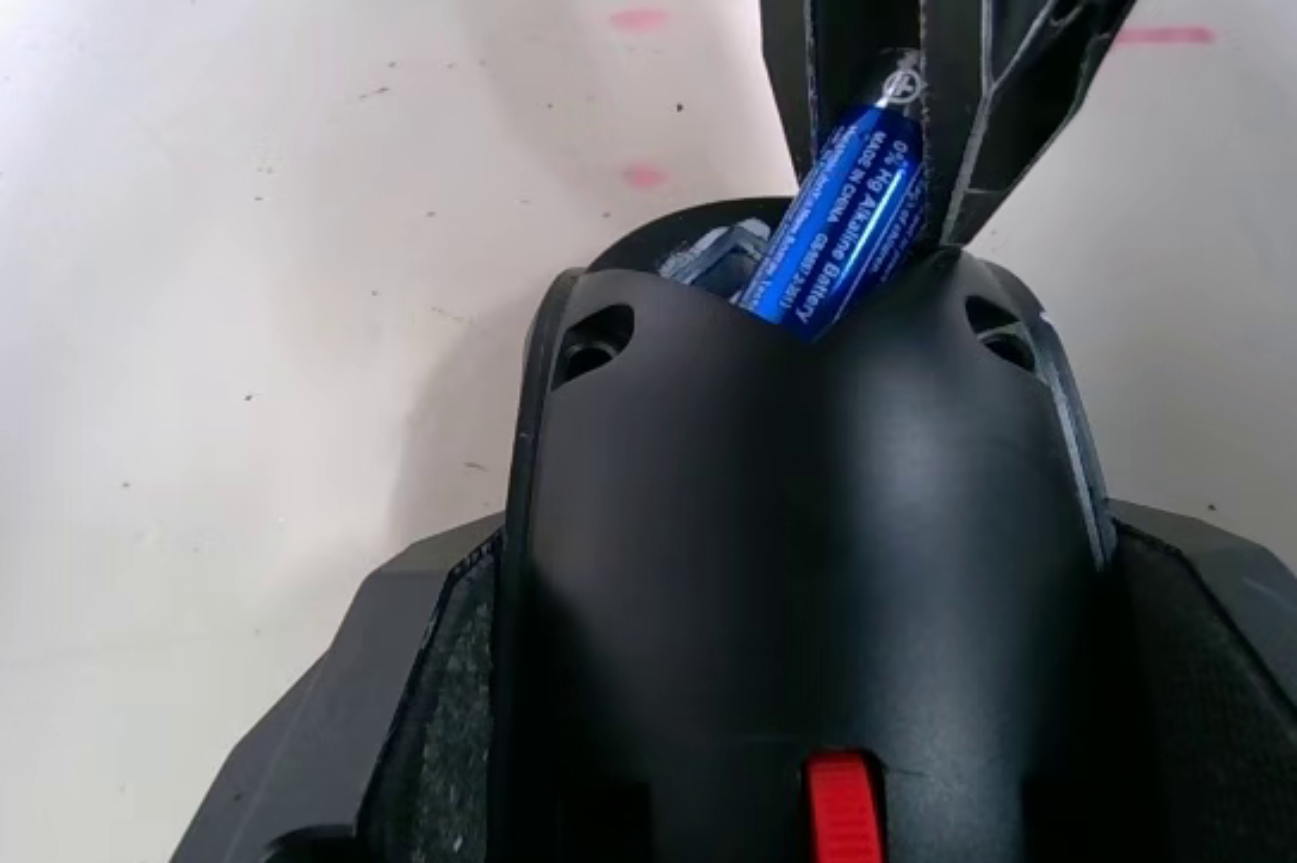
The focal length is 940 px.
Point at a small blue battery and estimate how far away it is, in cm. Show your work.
Position in the image: (852, 225)
Endpoints: (813, 170), (918, 230)
Span in pixels = sqrt((918 - 813)^2 + (230 - 170)^2) = 121 px
True span: about 1.2 cm
Depth = focal length * true span / span in pixels = 940 * 1.2 / 121 = 9.3 cm
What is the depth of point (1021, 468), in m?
0.09
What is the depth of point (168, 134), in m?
0.14
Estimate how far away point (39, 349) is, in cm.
12.4
